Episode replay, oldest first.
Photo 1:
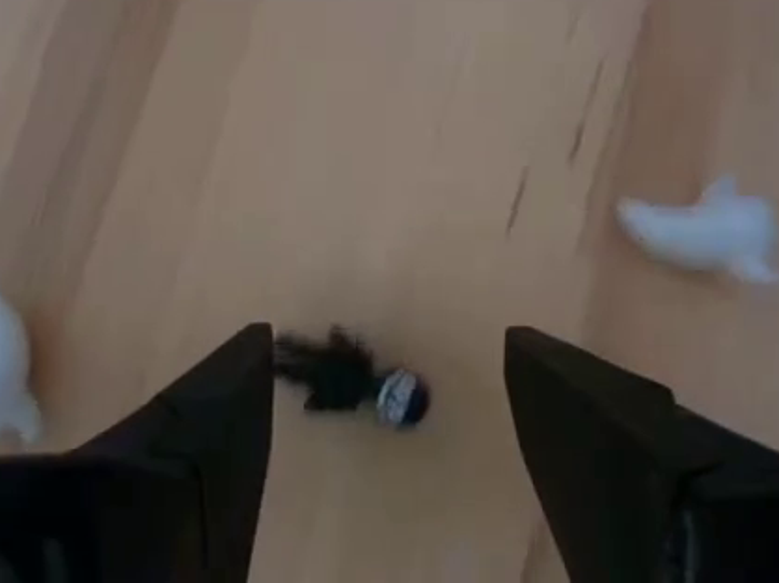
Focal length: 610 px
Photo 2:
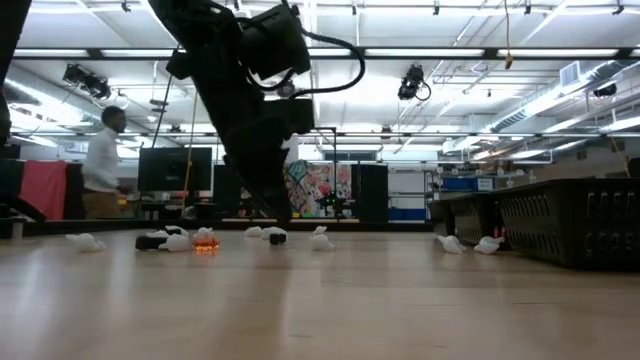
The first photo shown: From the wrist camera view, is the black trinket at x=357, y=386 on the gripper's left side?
yes
